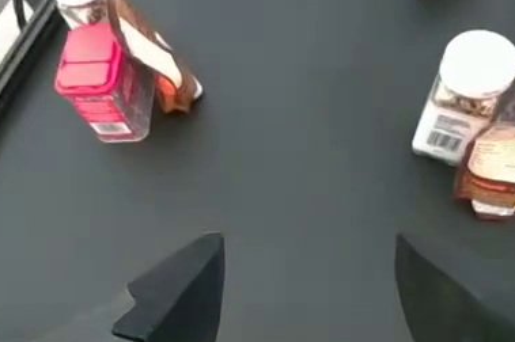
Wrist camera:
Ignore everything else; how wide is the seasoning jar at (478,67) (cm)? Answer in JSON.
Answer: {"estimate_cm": 4.1}
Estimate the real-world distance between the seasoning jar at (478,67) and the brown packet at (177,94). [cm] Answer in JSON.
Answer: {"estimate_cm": 22.8}
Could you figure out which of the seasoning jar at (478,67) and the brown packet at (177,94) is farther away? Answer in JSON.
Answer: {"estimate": "brown packet"}
